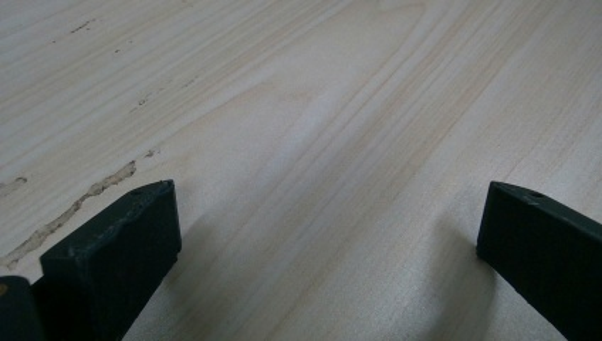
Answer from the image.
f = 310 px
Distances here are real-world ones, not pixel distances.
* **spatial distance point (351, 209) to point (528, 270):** 2.0 inches
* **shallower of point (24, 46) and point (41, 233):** point (41, 233)
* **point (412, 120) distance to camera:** 4.7 inches
